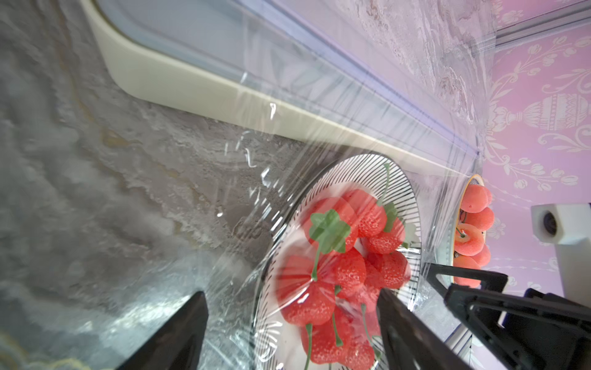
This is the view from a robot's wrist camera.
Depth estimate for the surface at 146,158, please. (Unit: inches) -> The depth is 4.2 inches.
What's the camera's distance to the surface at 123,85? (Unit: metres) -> It's about 0.091 metres away.
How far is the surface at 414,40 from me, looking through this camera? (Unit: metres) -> I'd say 0.272 metres.
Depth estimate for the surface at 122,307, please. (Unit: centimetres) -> I'd say 10.5 centimetres.
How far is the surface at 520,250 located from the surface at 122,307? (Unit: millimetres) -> Estimated: 793 millimetres.
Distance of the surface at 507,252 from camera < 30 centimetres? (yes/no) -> no
